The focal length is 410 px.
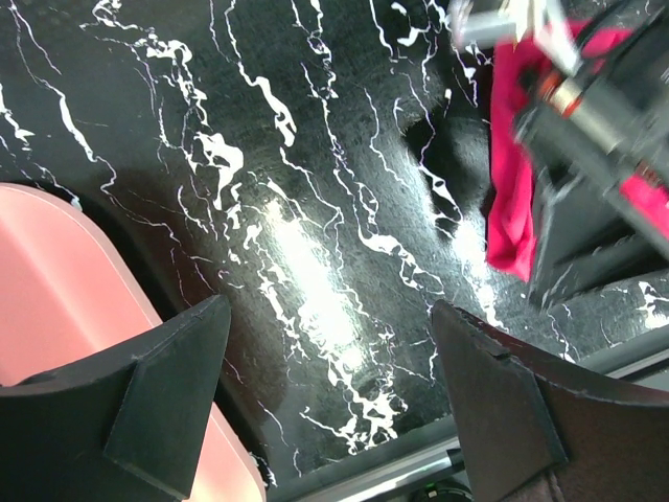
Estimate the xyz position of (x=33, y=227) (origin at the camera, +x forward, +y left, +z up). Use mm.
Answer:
(289, 217, 20)

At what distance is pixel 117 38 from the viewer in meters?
0.285

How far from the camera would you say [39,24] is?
0.924 ft

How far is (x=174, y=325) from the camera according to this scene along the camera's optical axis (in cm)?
10.9

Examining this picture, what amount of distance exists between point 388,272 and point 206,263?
148mm

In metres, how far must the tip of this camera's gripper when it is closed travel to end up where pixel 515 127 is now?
0.116

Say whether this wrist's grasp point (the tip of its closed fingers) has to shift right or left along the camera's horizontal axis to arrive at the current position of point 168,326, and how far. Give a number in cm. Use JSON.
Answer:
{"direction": "left", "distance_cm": 4.2}

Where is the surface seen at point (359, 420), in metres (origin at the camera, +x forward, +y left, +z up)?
(0.371, -0.021, -0.152)

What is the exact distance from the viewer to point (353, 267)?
33.3 cm

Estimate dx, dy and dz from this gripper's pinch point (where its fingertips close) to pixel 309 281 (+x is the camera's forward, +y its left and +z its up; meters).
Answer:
(0.186, 0.019, -0.003)

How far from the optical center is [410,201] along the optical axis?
1.048 feet

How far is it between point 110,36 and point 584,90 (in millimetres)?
301

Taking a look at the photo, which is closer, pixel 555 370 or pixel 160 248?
pixel 555 370

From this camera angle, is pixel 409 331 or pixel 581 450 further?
pixel 409 331

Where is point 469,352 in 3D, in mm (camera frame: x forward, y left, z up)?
(109, -36, -26)

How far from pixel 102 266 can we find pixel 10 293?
74 millimetres

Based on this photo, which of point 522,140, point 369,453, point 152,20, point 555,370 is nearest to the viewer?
point 555,370

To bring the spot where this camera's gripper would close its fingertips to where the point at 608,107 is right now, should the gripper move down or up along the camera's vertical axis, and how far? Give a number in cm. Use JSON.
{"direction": "up", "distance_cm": 8.5}

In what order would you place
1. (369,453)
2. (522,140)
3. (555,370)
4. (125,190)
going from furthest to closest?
(369,453) > (125,190) > (522,140) > (555,370)

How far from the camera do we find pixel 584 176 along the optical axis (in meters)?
0.184

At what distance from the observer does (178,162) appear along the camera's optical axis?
30.8 cm

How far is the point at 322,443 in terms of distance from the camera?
37.7cm

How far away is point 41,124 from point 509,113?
0.341 m

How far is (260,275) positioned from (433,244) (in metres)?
0.142

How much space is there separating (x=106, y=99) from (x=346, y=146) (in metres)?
0.180

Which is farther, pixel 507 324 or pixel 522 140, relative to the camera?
pixel 507 324

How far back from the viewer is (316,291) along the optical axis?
33.7cm
